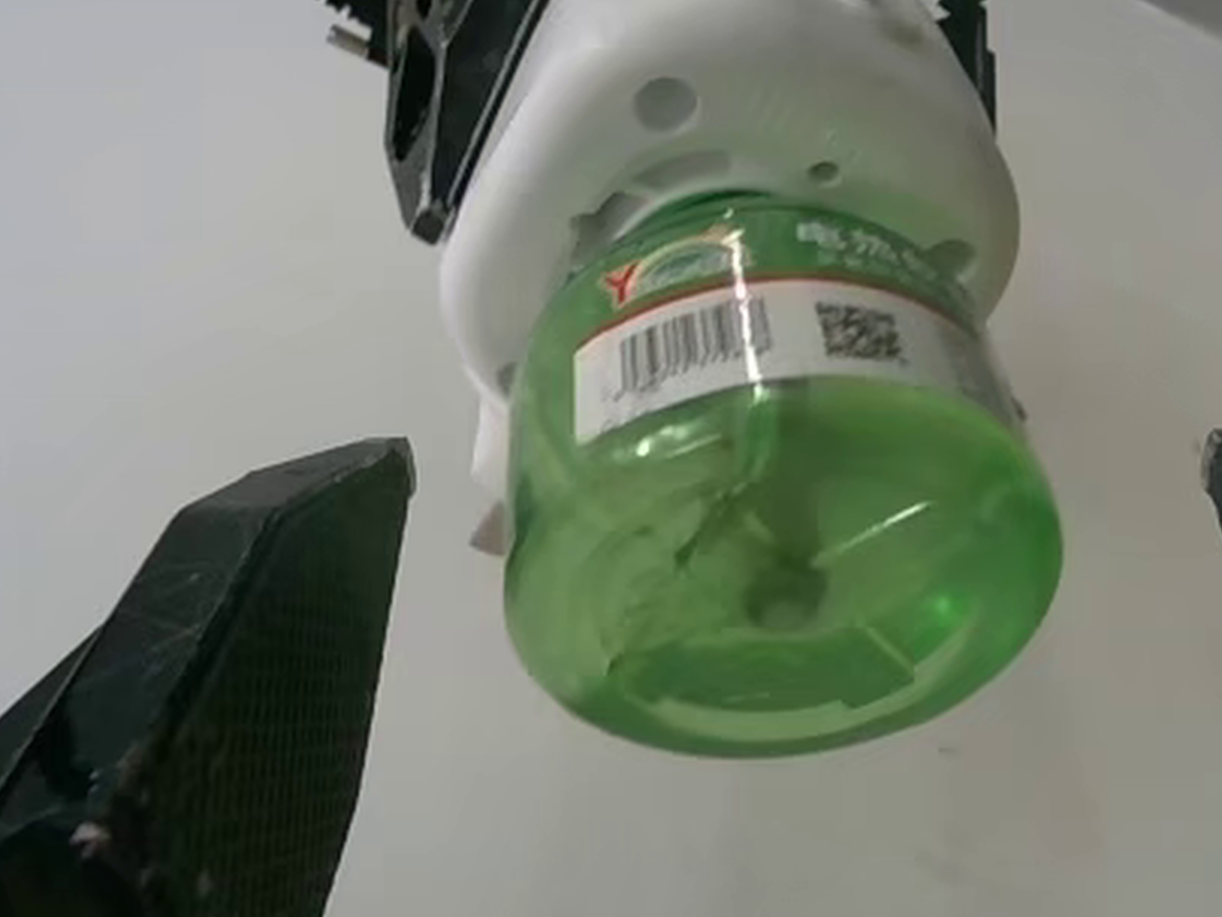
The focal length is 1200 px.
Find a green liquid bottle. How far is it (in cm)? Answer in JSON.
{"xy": [792, 544], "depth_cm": 10.1}
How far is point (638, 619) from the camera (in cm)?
10.5
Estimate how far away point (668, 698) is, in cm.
11.1
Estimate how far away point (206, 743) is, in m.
0.066
